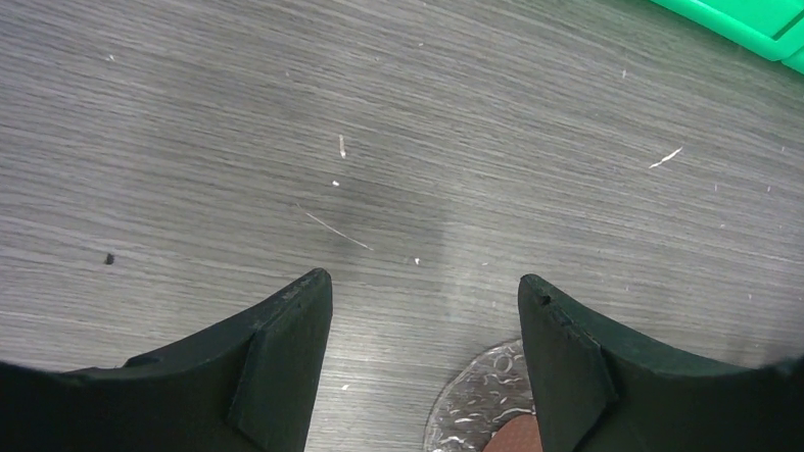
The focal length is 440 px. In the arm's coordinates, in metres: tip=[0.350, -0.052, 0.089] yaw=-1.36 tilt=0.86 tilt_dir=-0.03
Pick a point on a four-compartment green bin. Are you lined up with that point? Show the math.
Four-compartment green bin: at (793, 19)
Spot straight below the gripper: (385, 257)
Gap right in the image ~ 0.213 m
Gap up in the image ~ 0.125 m
Image right, in the arm's axes = (cos(yaw), sin(yaw)) = (cos(-1.36), sin(-1.36)) = (0.209, -0.978)
Image up, in the arm's axes = (-sin(yaw), cos(yaw)) = (0.978, 0.209)
Move = gap right * image right + gap up * image up = 0.213 * (0.209, -0.978) + 0.125 * (0.978, 0.209) = (0.167, -0.182) m
New position = tip + move = (0.350, -0.052) + (0.167, -0.182) = (0.517, -0.234) m
Distance to move = sqrt(0.167**2 + (-0.182)**2) = 0.247 m
Lined up (within 0.02 m)? 0.247 >= 0.02, so no
